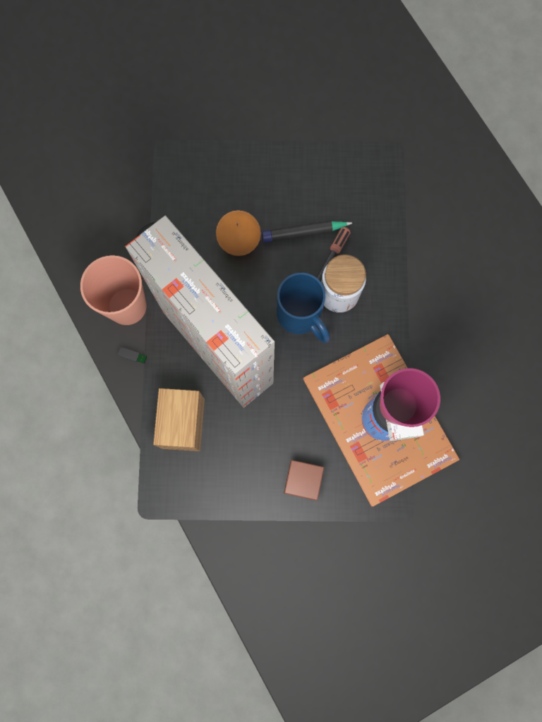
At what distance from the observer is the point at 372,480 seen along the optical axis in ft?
3.37

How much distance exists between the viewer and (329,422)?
104.2 cm

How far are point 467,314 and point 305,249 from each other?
27.3 centimetres

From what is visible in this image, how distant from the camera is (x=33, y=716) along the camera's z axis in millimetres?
1820

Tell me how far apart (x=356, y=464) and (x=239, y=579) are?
23.9 centimetres

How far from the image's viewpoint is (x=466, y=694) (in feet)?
6.01

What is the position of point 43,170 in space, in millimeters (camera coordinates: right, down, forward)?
(-370, -309, 1132)

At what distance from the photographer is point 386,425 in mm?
919

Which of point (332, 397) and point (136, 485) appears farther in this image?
point (136, 485)

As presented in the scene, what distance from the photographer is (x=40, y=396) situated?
78.02 inches

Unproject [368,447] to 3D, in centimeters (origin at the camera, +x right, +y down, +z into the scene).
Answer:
(14.4, 12.9, 103.5)

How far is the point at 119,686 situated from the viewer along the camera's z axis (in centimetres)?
183.5

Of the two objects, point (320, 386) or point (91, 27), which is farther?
point (91, 27)

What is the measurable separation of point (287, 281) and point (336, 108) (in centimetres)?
34.7

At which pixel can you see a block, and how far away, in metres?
(179, 419), 0.968 metres

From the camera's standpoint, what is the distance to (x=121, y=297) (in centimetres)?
108.7

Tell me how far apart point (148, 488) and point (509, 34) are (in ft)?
6.35

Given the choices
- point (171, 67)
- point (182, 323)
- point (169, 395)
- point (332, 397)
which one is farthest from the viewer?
point (171, 67)
